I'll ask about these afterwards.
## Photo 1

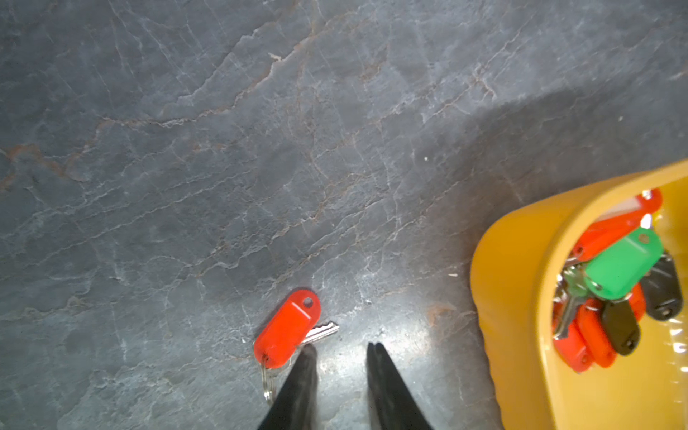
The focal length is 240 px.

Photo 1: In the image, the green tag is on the right.
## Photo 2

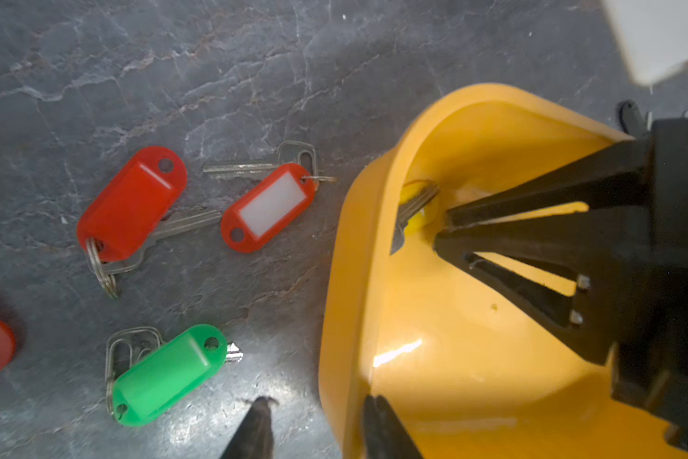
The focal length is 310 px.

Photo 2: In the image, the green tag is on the left.
